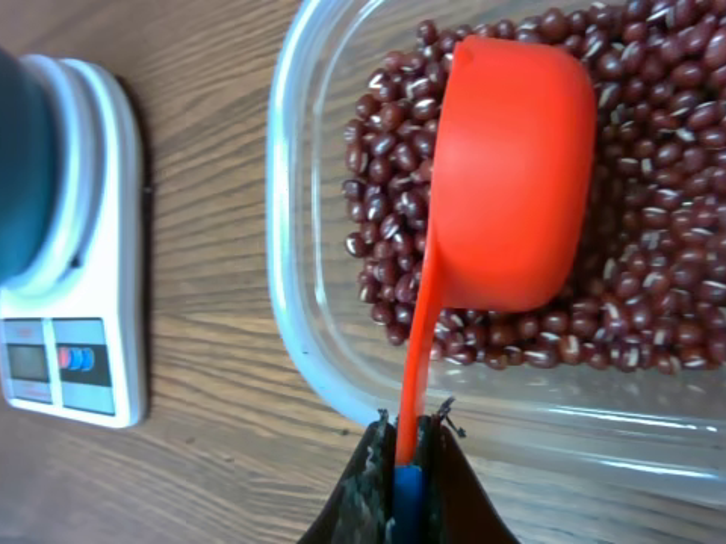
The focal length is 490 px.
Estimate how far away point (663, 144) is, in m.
0.122
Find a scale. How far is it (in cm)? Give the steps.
Position in the image: (70, 302)
Edges: (64, 60), (71, 418)
Size in the image = √((71 − 64)² + (418 − 60)²) = 358 px
Real size ≈ 20.9 cm
Distance = focal length × real size ÷ size in the image = 490 × 20.9 ÷ 358 = 28.6 cm
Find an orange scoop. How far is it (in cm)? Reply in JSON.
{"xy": [516, 127], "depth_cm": 9.4}
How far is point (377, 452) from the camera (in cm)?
7.6
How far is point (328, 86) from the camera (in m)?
0.128
